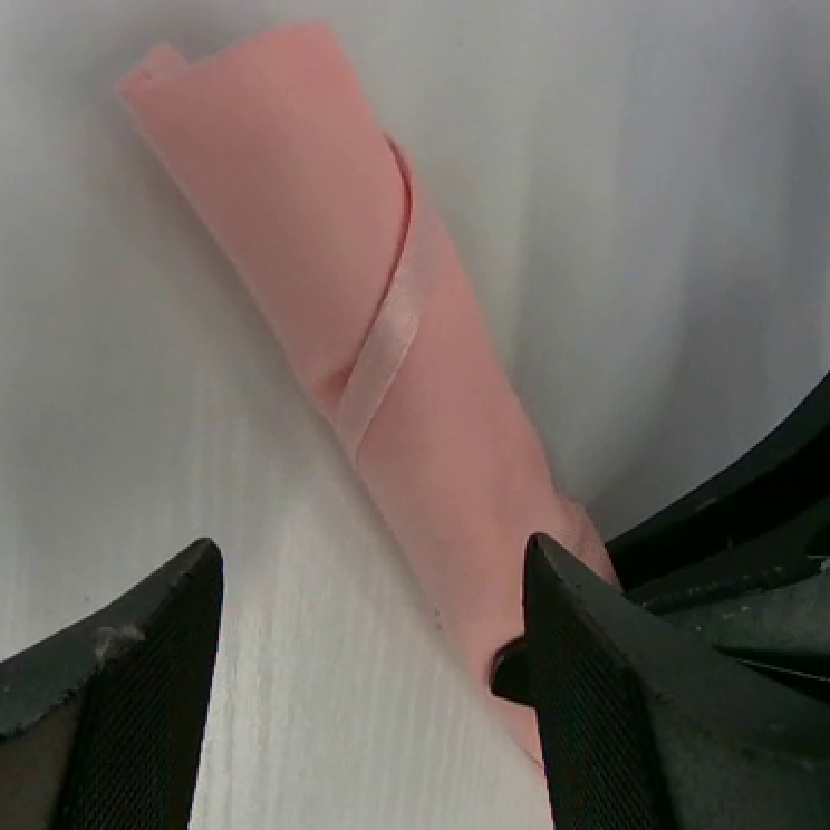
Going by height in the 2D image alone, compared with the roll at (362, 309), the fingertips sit lower.
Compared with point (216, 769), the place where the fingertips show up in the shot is higher.
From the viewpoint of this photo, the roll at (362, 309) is 16.9 centimeters away.
